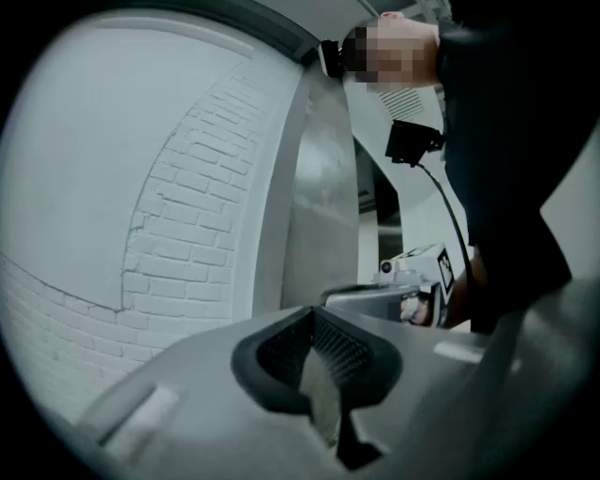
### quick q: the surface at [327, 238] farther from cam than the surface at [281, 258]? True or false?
true

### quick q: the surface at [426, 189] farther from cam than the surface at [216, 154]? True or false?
true

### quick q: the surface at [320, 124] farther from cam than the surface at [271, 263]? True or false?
true

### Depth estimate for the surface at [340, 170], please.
around 0.626 m

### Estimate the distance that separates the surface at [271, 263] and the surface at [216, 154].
around 0.516 m

